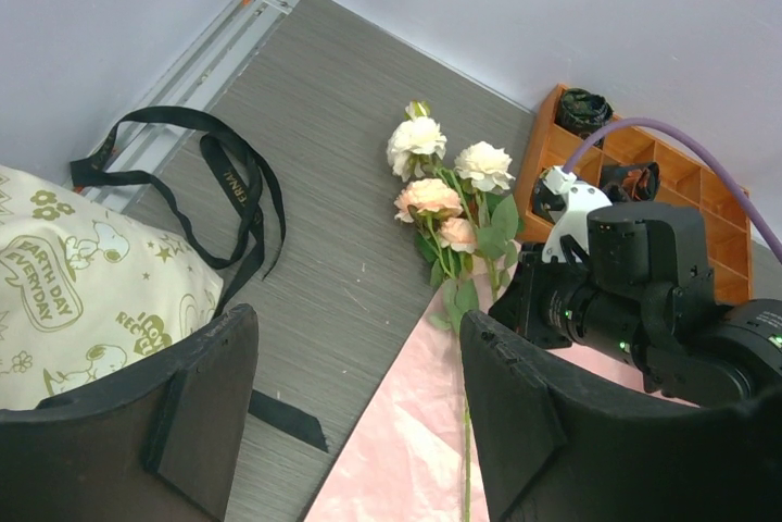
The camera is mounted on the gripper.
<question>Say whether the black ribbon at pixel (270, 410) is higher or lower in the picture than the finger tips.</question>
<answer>lower</answer>
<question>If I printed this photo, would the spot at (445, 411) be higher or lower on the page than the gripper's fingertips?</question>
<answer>lower</answer>
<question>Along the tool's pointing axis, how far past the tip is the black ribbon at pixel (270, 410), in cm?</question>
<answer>9.4</answer>
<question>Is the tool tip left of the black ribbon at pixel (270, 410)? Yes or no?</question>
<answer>no</answer>
